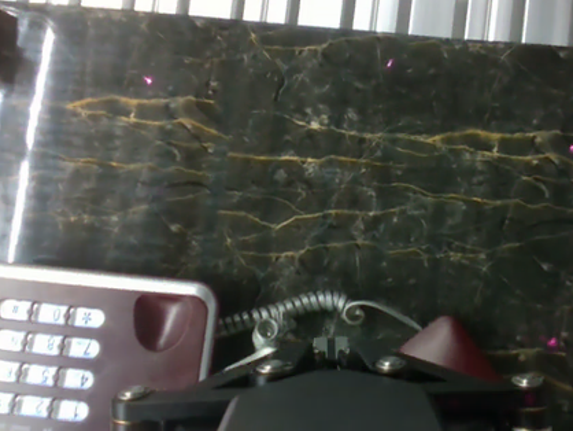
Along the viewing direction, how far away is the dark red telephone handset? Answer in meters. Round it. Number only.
0.39

